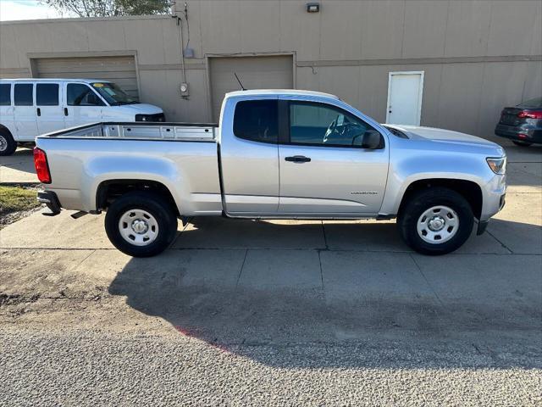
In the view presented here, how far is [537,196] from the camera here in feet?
23.2

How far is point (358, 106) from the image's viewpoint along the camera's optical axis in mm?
12969

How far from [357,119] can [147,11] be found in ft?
71.0

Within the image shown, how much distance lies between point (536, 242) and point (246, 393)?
4.42m

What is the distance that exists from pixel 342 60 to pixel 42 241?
1029cm

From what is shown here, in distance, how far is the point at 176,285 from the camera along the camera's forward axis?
4.19 metres

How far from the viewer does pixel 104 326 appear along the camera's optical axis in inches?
137

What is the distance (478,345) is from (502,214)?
3791mm

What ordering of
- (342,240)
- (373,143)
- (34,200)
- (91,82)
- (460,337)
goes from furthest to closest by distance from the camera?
1. (91,82)
2. (34,200)
3. (342,240)
4. (373,143)
5. (460,337)

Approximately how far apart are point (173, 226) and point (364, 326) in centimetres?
246

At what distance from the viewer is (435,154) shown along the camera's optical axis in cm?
445

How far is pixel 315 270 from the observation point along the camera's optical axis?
175 inches

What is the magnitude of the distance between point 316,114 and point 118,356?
3182 millimetres

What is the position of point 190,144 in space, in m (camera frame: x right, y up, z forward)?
(-0.90, 0.66, 4.43)

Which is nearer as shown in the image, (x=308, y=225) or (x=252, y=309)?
(x=252, y=309)

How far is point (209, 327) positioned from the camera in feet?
11.3

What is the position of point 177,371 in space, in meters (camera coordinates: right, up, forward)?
(-0.68, -1.22, 2.89)

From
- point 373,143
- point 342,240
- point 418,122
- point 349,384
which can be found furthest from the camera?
point 418,122

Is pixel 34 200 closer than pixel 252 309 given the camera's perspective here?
No

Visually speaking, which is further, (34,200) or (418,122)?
(418,122)

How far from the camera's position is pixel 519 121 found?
10570mm

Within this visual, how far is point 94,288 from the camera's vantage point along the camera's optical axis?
4137mm

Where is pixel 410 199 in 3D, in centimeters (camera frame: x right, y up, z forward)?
(164, 4, 467)
